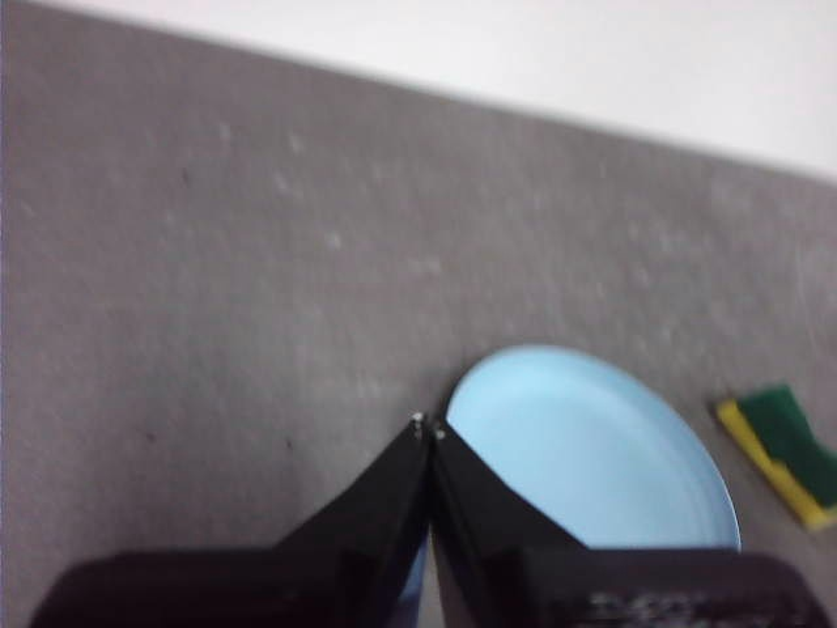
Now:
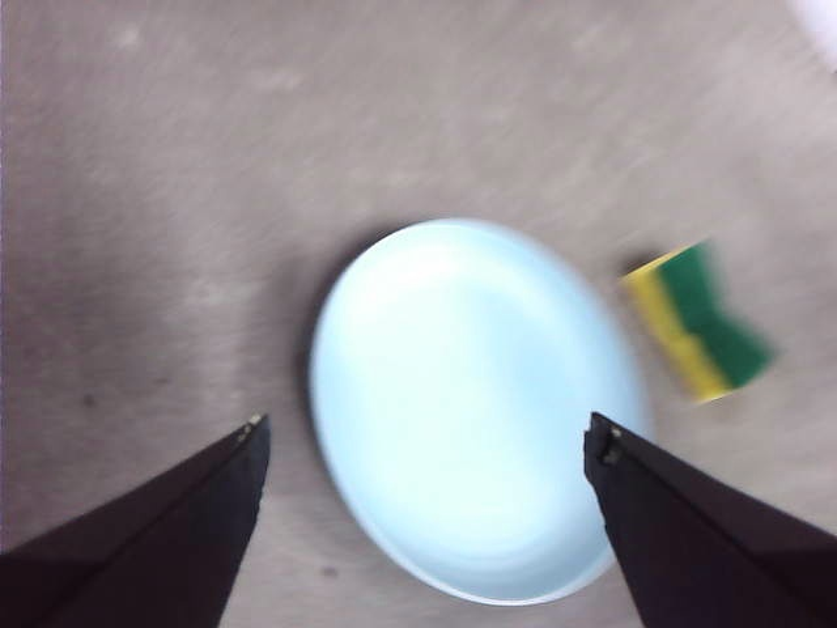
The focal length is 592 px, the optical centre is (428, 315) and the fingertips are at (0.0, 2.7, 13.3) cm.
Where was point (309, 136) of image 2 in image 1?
[446, 299]
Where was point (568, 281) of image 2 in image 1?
[656, 401]
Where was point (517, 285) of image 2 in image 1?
[609, 404]
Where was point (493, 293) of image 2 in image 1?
[587, 407]
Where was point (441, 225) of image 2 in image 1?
[543, 351]
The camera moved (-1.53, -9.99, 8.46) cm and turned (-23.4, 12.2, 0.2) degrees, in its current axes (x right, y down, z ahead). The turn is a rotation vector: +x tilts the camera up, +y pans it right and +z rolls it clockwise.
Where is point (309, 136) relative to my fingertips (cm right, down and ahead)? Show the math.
Match in image 1: (446, 299)
Lens distortion: small
Corrected for the turn = (446, 299) rotated by (23.4, -12.2, -0.2) degrees = (312, 36)
Shift in y = 36 - 136 = -100 px
Pixels from centre = 36 - 315 = -279 px
Depth = (focal length * move down - pixels from centre * move ahead) / shift = (592 * (-9.99) - (-279) * 8.46) / (-100) = (-5914.08 - (-2360.34)) / (-100) = -3553.74 / (-100) = 35.5 cm
Right of the camera = (x - centre x) * depth / focal length = (309 - 428) * 35.5 / 592 = -7.1 cm
Down from the camera = (y - centre y) * depth / focal length = (136 - 315) * 35.5 / 592 = -10.7 cm
From the fingertips = (right, down, depth) - fingertips = (-7.1, -10.7, 35.5) - (0.0, 2.7, 13.3) = (-7.1, -13.4, 22.2) cm
Between the fingers? no
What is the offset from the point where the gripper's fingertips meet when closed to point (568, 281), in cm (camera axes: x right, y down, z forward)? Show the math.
Match in image 1: (656, 401)
Lens distortion: small
Corrected for the turn = (656, 401) rotated by (23.4, -12.2, -0.2) degrees = (522, 155)
Shift in y = 155 - 281 = -126 px
Pixels from centre = 155 - 315 = -160 px
Depth = (focal length * move down - pixels from centre * move ahead) / shift = (592 * (-9.99) - (-160) * 8.46) / (-126) = (-5914.08 - (-1353.6)) / (-126) = -4560.48 / (-126) = 36.2 cm
Right of the camera = (x - centre x) * depth / focal length = (568 - 428) * 36.2 / 592 = 8.6 cm
Down from the camera = (y - centre y) * depth / focal length = (281 - 315) * 36.2 / 592 = -2.1 cm
From the fingertips = (right, down, depth) - fingertips = (8.6, -2.1, 36.2) - (0.0, 2.7, 13.3) = (8.6, -4.8, 22.9) cm
Between the fingers? no
